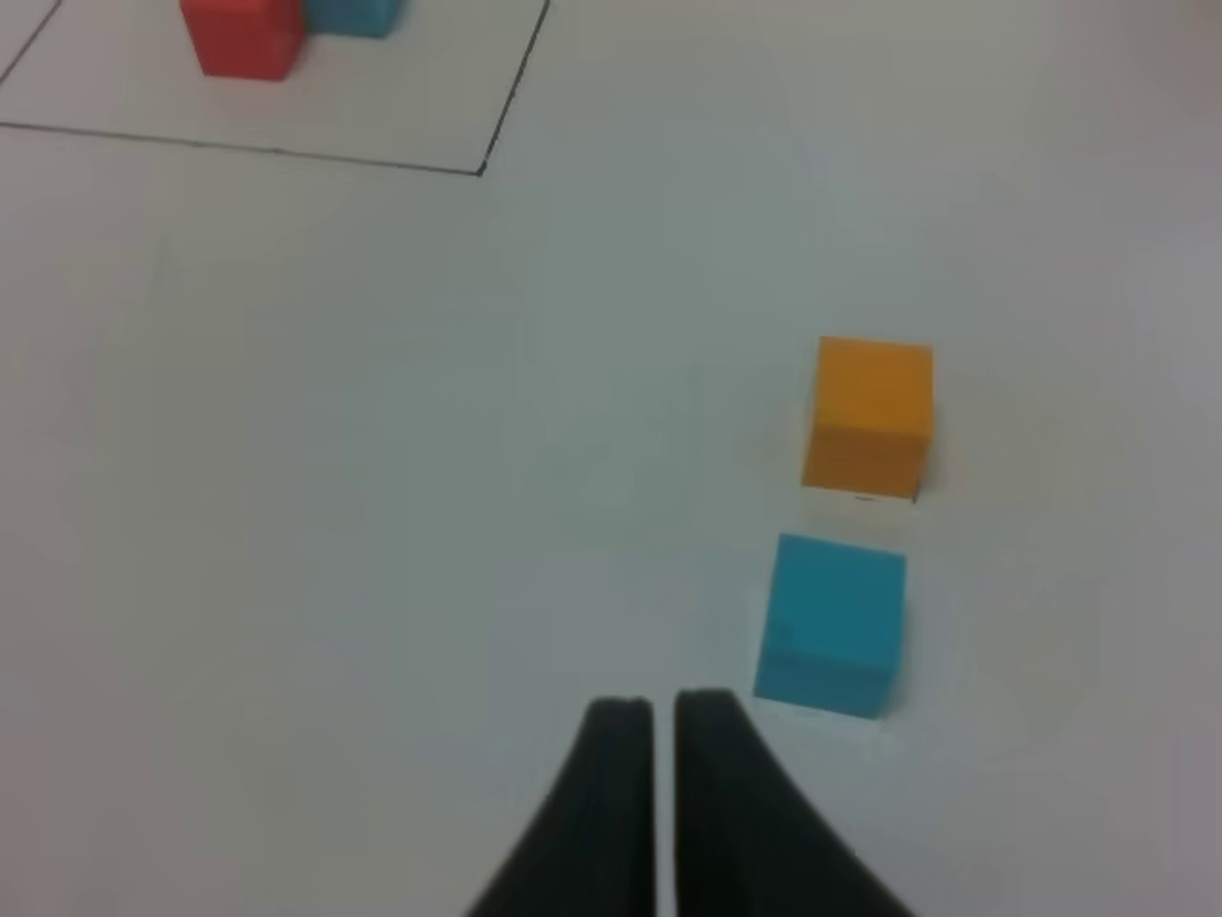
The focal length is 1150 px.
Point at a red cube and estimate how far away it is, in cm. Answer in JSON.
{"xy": [249, 39], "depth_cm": 53.7}
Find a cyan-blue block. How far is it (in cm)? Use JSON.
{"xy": [833, 631], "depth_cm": 35.1}
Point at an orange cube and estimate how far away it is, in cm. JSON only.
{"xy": [871, 430], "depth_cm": 39.3}
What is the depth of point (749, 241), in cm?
49.7
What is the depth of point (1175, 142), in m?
0.53
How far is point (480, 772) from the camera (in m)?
0.36
